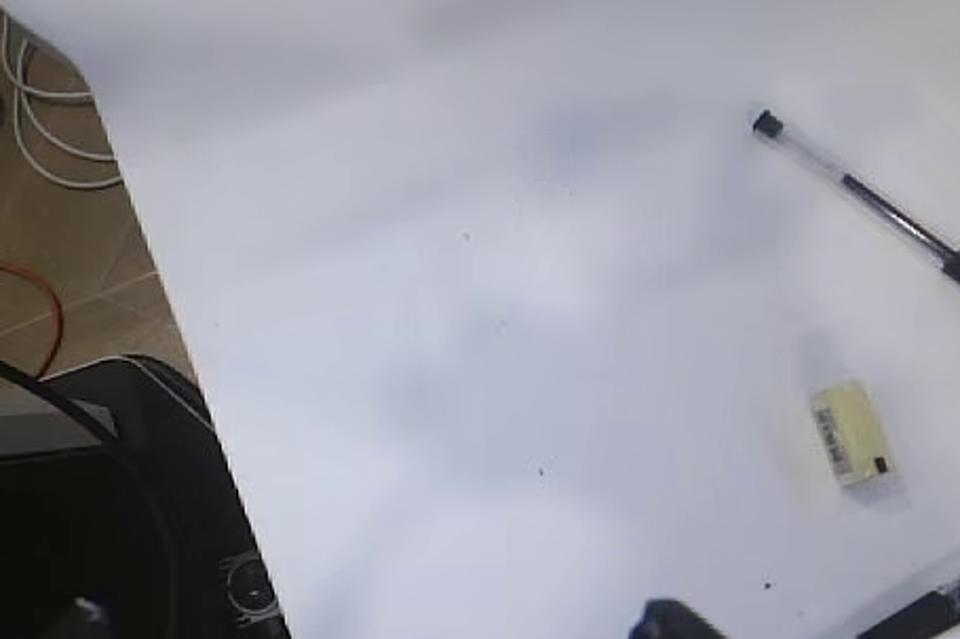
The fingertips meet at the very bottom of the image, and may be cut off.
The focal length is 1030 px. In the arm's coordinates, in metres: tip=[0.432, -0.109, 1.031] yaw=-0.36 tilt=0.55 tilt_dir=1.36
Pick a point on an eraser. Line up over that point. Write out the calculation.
Eraser: pixel (853, 433)
Spot straight below the gripper: (416, 569)
Error right in the picture ≈ 0.143 m
Error up in the picture ≈ 0.043 m
Picture right, in the arm's axes = (cos(yaw), sin(yaw)) = (cos(-0.36), sin(-0.36)) = (0.936, -0.352)
Picture up, in the arm's axes = (-sin(yaw), cos(yaw)) = (0.352, 0.936)
Move = error right · picture right + error up · picture up = 0.143 · (0.936, -0.352) + 0.043 · (0.352, 0.936) = (0.149, -0.010) m
Goal = tip + move = (0.432, -0.109) + (0.149, -0.010) = (0.581, -0.119) m
Distance to move = √(0.149² + (-0.010)²) = 0.149 m
Lined up before moving (within 0.02 m)? 0.149 ≥ 0.02, so no
